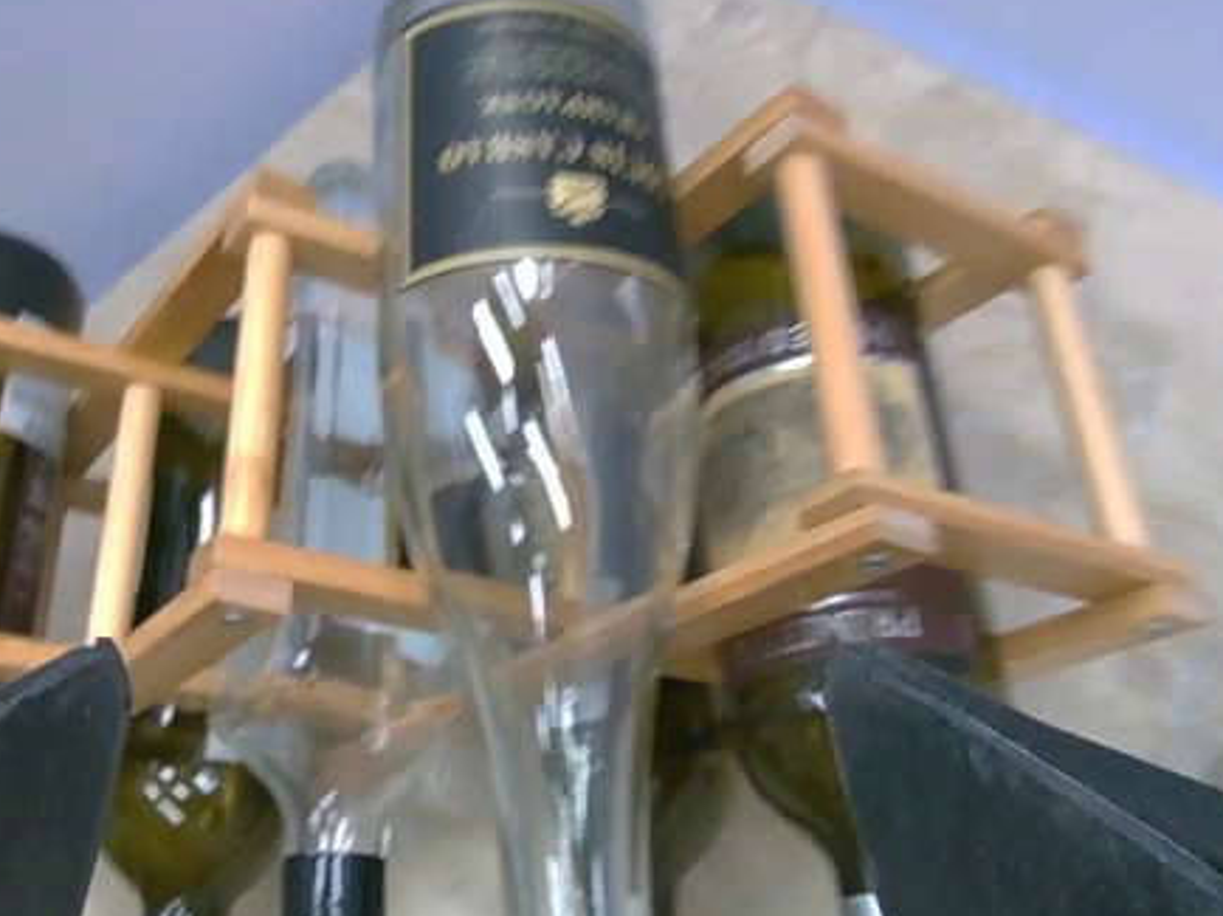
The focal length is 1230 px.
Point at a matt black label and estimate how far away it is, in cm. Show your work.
Location: (528, 77)
Edge pixels: (404, 139), (663, 139)
Apparent span = 663 - 404 = 259 px
Real span ≈ 6.9 cm
Depth = focal length · real span / apparent span = 1230 · 6.9 / 259 = 32.8 cm
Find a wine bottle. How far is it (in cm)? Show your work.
Location: (536, 271)
Edge pixels: (394, 478), (695, 466)
Apparent span = √((695 - 394)² + (478 - 466)²) = 301 px
Real span ≈ 7.4 cm
Depth = focal length · real span / apparent span = 1230 · 7.4 / 301 = 30.2 cm
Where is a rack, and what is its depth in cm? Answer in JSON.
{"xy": [843, 181], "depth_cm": 33.2}
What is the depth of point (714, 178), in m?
0.347
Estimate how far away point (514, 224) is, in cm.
29.6
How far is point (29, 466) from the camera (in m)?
0.427
